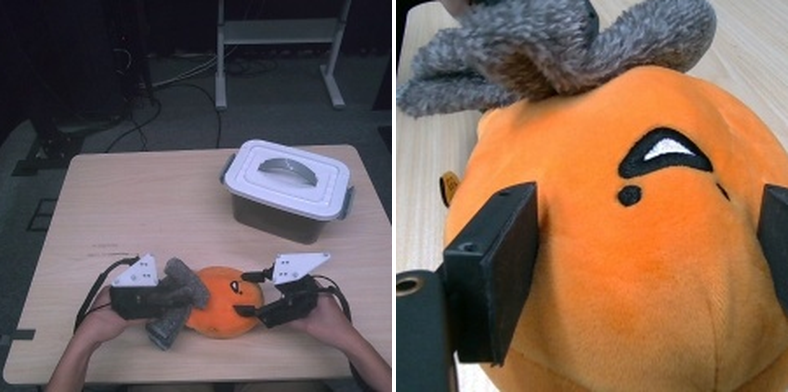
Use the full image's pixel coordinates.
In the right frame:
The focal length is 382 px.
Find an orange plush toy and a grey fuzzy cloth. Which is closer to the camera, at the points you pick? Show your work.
Orange plush toy: pixel (634, 261), depth ~ 8.3 cm
Grey fuzzy cloth: pixel (547, 42), depth ~ 13.1 cm
Compare the depths: 8.3 < 13.1
Closer: orange plush toy
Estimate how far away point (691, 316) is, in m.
0.077
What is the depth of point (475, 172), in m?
0.125
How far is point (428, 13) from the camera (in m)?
0.411
